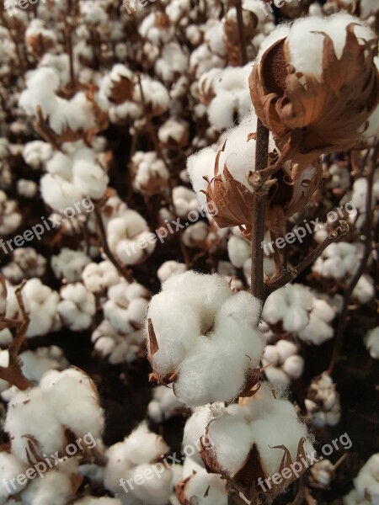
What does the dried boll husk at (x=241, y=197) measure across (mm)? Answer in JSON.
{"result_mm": 58}
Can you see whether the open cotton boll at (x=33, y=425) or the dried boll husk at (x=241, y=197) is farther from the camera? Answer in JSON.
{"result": "open cotton boll"}
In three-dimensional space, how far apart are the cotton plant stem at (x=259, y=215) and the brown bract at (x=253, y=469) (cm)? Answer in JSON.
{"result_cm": 14.5}
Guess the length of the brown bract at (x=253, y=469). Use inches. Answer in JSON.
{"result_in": 2.2}
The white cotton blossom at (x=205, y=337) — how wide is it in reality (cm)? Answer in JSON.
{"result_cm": 7.0}
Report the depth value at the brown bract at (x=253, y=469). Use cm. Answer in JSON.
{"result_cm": 43.5}
